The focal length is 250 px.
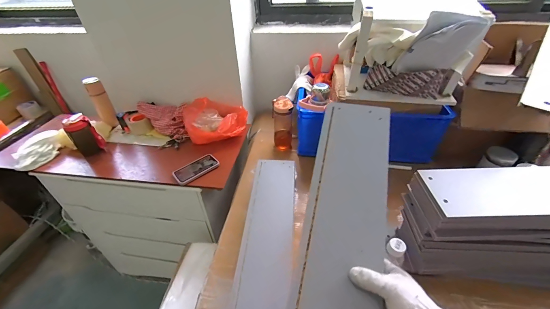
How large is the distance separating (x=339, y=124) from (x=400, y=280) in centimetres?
31.2

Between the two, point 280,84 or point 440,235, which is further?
point 280,84

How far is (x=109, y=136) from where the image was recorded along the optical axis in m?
1.082

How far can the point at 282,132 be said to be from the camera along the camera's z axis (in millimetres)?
1055

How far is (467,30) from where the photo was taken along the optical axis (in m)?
0.641

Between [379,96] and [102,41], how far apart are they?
110.6 cm

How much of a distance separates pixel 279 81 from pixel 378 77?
1.729 feet

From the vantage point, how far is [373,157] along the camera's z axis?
1.698ft

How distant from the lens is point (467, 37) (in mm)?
665

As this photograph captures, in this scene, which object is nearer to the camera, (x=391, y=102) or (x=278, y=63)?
(x=391, y=102)

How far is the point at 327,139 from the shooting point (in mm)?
513

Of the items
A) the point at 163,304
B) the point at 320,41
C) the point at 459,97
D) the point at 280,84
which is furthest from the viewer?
the point at 280,84

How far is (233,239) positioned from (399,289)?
50.7cm

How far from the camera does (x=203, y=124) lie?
1.040 meters

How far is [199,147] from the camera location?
1033 mm

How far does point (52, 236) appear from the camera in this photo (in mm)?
1577

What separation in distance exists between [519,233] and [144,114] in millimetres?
1279

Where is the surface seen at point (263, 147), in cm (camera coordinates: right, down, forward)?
(-5.4, -3.0, 113.2)

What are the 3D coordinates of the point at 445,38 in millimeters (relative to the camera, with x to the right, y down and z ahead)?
(434, -296, 642)

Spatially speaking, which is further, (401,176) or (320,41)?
(320,41)

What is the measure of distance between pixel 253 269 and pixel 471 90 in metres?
0.943

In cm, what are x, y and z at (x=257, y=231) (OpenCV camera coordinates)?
(-4.7, 20.5, 67.0)

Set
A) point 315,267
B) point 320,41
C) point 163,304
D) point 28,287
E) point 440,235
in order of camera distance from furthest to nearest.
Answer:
point 28,287 > point 320,41 > point 163,304 > point 440,235 > point 315,267
